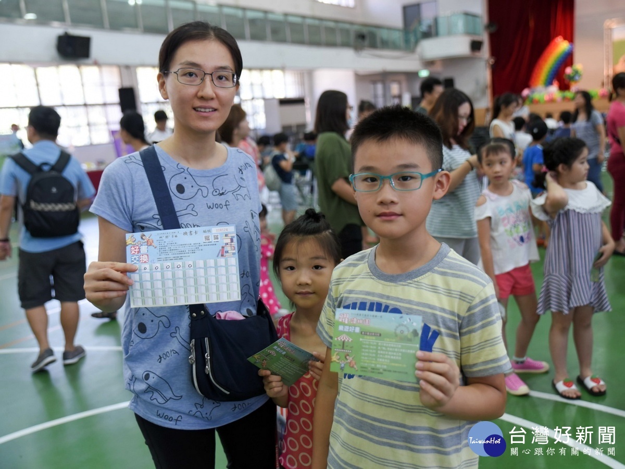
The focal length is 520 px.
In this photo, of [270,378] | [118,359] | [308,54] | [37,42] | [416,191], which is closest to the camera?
[416,191]

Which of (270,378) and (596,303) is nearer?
(270,378)

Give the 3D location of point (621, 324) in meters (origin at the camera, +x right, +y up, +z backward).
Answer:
(2.28, -0.67, -3.84)

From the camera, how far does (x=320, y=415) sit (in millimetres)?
1410

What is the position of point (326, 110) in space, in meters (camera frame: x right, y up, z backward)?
(0.09, 0.81, -3.42)

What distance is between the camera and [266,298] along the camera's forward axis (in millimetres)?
3773

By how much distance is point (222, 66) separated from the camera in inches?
56.2

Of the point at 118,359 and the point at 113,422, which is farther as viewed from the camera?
the point at 118,359

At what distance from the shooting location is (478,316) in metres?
1.14

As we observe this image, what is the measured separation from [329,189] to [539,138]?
3821 mm

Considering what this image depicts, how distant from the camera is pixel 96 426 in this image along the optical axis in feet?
10.1

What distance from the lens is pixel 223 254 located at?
134 cm

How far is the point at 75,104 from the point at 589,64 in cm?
1917

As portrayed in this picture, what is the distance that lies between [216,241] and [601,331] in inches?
135

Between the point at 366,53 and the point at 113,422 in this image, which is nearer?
the point at 113,422

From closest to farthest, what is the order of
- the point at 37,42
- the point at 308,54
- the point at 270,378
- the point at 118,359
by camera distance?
the point at 270,378, the point at 118,359, the point at 37,42, the point at 308,54

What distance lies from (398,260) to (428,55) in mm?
21771

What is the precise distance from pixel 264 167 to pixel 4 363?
224 inches

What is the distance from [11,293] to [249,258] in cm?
577

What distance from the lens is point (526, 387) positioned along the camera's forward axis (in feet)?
9.83

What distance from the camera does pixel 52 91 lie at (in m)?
13.9

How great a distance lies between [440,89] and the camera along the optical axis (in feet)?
14.5

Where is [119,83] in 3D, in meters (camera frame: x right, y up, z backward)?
(-5.55, 4.34, -14.93)
